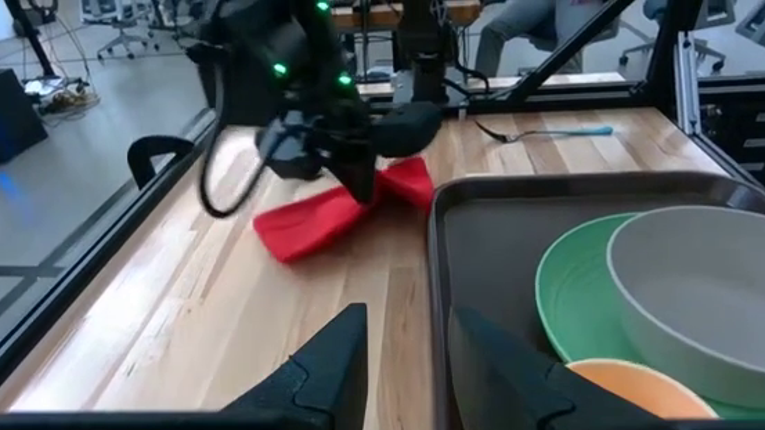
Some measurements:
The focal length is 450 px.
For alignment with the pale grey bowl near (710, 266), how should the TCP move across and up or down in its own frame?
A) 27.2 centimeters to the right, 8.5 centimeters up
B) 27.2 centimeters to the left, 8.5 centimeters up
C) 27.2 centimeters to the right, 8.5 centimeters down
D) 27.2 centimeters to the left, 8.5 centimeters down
C
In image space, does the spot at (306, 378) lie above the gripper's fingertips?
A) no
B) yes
A
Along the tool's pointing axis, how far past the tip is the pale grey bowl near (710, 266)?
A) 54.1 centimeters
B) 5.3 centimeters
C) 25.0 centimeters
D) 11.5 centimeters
C
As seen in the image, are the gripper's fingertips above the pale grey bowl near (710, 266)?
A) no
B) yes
A
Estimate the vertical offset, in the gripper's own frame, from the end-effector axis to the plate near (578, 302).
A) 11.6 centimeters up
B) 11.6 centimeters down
B
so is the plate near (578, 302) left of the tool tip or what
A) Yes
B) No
B
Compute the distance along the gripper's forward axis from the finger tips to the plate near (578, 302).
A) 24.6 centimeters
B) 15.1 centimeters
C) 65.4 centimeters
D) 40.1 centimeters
A
